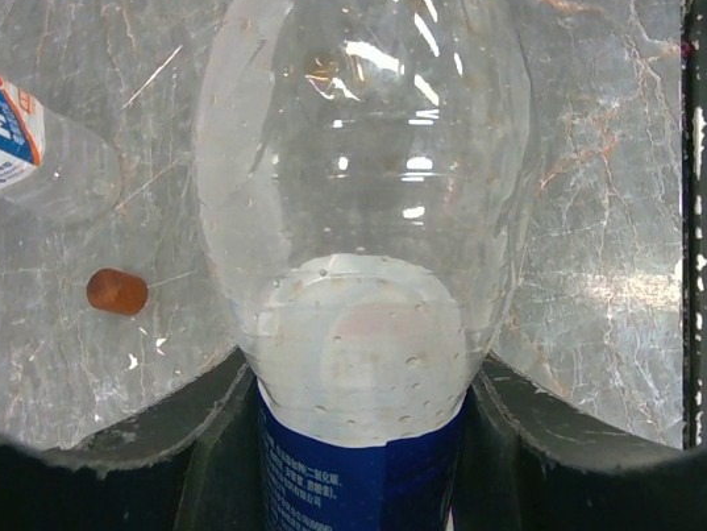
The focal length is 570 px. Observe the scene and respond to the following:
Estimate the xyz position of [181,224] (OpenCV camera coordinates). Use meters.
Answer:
(-0.126, -0.030, 0.422)

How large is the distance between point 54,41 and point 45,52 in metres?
0.01

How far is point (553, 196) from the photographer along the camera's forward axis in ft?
1.12

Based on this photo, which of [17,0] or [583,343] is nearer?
[583,343]

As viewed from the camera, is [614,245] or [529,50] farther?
[529,50]

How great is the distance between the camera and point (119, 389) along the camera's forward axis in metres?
0.40

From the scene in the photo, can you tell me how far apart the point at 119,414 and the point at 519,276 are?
0.937 feet

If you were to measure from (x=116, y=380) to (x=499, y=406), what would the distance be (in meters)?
0.38

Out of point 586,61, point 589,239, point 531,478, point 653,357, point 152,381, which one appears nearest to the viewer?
point 531,478

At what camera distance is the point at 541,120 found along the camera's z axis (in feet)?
1.17

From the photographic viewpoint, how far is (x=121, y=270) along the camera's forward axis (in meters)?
0.43

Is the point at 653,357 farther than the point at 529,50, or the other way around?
the point at 529,50

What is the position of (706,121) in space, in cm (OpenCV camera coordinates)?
(20.8, -8.4, 32.5)

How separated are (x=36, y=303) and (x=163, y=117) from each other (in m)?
0.17

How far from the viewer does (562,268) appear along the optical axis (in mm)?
331

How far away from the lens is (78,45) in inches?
19.75

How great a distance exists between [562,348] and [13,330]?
0.40 m

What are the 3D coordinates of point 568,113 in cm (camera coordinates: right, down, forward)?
(13.5, -9.5, 35.2)

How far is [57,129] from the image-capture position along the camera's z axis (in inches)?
15.31

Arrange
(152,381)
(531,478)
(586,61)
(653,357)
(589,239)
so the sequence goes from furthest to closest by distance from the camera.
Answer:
1. (152,381)
2. (586,61)
3. (589,239)
4. (653,357)
5. (531,478)

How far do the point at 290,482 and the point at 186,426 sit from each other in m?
0.02

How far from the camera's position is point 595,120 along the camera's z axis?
345mm

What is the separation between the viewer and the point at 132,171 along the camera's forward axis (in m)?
0.45
